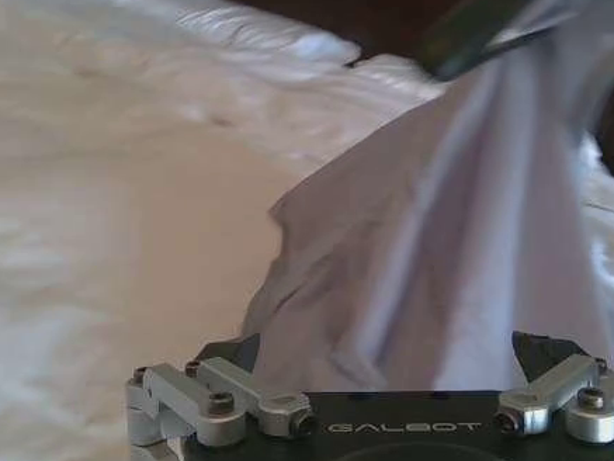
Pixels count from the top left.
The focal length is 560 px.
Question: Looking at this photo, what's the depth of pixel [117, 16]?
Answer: about 53.9in

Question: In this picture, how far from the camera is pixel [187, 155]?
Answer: about 31.1in

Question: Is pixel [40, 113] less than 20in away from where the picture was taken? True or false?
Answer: false

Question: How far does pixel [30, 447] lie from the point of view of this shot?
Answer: about 13.7in

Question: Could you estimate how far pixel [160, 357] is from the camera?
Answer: about 17.4in

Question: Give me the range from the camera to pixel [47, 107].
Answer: about 33.4in

